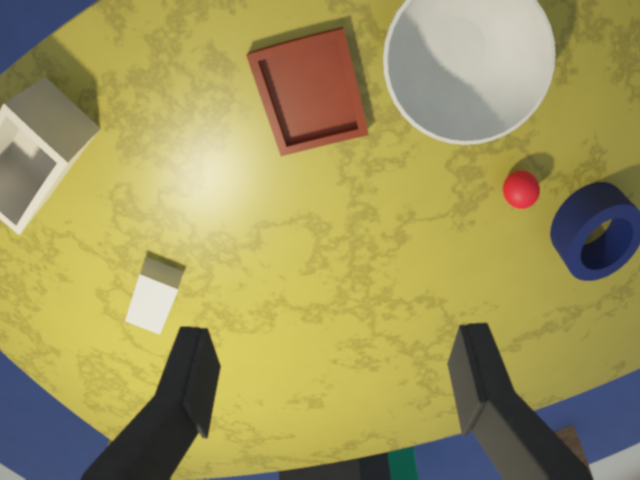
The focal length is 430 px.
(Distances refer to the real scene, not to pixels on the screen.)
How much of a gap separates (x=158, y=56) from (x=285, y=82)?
11.6 centimetres

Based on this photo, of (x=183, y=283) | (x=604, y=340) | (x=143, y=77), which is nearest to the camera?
(x=143, y=77)

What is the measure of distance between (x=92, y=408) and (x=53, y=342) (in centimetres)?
20.0

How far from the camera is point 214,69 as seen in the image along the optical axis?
34.5 cm

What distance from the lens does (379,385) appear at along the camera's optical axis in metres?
0.638

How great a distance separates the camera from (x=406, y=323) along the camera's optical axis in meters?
0.549

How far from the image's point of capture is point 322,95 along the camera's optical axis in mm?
361

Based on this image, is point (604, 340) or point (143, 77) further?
point (604, 340)

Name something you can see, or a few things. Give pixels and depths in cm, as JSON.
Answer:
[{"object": "bowl", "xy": [468, 66], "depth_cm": 34.2}, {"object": "tray", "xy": [309, 91], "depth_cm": 35.8}, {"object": "ball", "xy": [521, 189], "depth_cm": 38.5}, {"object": "block", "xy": [154, 295], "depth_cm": 46.6}, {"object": "bin", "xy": [21, 161], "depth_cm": 38.3}]

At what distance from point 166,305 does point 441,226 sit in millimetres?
326

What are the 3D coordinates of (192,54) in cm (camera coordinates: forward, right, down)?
(33.6, -11.1, -16.0)

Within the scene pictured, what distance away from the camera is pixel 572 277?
51.0 centimetres

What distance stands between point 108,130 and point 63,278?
234 millimetres

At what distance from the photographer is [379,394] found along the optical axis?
655 millimetres

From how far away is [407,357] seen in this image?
595 mm

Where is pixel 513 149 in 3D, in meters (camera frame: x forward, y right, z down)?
(0.397, 0.195, -0.092)

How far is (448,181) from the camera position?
420mm

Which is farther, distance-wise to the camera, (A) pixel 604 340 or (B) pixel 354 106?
(A) pixel 604 340
